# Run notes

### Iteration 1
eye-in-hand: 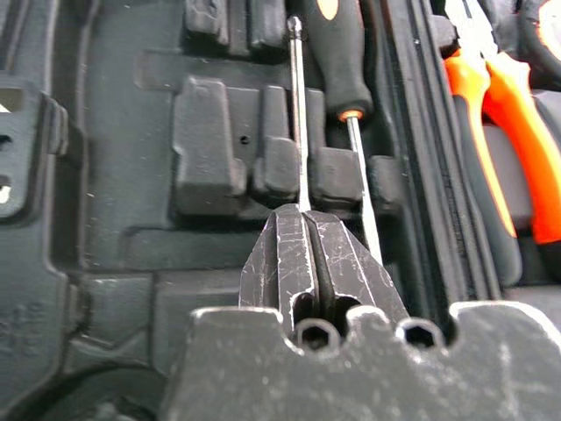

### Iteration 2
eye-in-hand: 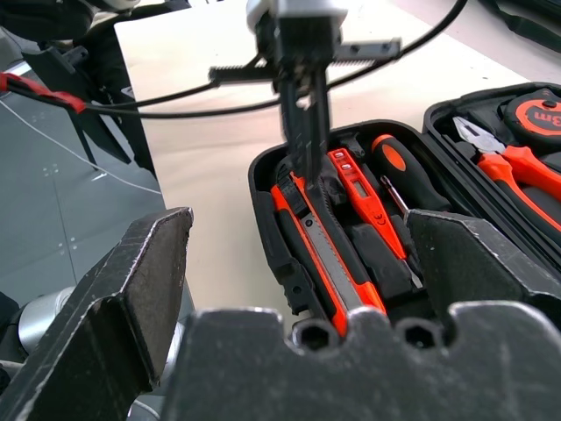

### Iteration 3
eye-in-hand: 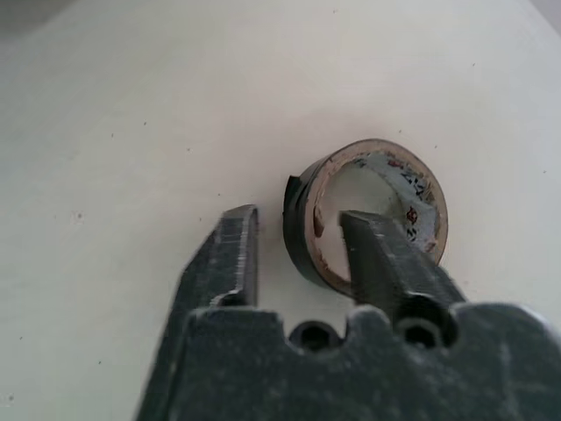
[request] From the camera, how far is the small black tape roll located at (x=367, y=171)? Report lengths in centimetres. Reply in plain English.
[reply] The image puts the small black tape roll located at (x=367, y=171) at a depth of 12.9 centimeters.
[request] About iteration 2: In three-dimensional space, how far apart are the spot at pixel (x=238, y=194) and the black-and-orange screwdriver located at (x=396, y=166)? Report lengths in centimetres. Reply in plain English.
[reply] A straight line from the spot at pixel (x=238, y=194) to the black-and-orange screwdriver located at (x=396, y=166) would be 12.5 centimeters long.
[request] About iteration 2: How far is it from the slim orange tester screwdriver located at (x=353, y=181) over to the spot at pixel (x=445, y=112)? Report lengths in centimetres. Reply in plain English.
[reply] A string stretched from the slim orange tester screwdriver located at (x=353, y=181) to the spot at pixel (x=445, y=112) would measure 11.5 centimeters.
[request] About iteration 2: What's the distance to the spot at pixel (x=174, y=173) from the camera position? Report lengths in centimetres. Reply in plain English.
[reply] The scene depth at the spot at pixel (x=174, y=173) is 31.2 centimeters.
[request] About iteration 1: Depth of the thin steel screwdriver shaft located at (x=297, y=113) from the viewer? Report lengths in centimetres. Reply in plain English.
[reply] The distance from the camera to the thin steel screwdriver shaft located at (x=297, y=113) is 12.9 centimeters.
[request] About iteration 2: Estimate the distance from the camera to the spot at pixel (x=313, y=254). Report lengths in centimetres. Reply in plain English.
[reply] From where the picture was taken, the spot at pixel (x=313, y=254) is about 21.6 centimeters away.
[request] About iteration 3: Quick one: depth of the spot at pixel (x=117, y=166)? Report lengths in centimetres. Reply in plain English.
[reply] Seen from the camera, the spot at pixel (x=117, y=166) lies at a depth of 10.1 centimeters.
